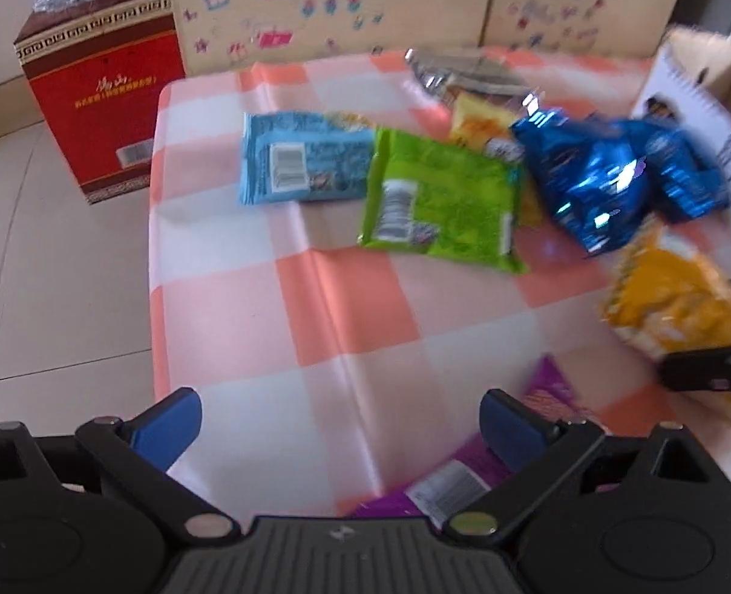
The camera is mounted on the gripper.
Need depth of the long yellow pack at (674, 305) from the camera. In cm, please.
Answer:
16.5
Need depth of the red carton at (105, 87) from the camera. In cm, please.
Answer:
44.8
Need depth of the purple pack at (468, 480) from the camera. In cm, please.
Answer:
13.8
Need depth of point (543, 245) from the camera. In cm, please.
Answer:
22.5
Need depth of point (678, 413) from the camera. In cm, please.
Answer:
17.7
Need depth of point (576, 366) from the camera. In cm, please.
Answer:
18.9
